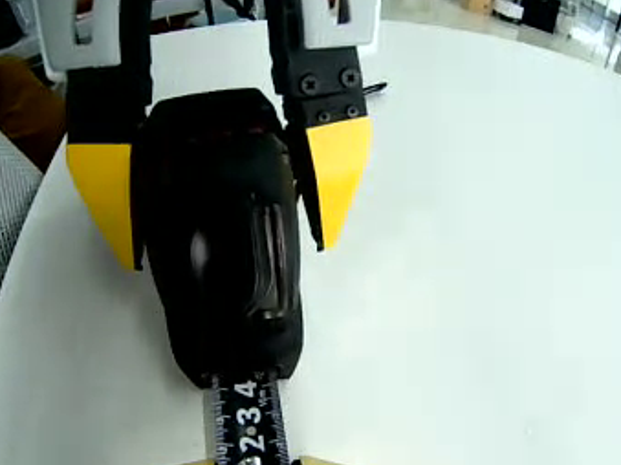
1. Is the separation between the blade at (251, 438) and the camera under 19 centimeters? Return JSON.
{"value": true}
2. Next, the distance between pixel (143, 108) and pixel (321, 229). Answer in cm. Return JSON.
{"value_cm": 7.2}
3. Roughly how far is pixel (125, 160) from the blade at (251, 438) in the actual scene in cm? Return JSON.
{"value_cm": 9.6}
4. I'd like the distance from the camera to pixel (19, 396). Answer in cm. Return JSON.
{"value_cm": 12.0}
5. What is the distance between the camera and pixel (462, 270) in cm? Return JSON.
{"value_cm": 18.3}
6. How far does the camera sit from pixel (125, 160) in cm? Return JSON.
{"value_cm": 10.8}
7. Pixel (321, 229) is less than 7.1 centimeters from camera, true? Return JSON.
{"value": false}
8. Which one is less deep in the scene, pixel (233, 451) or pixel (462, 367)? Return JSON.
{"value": "pixel (233, 451)"}
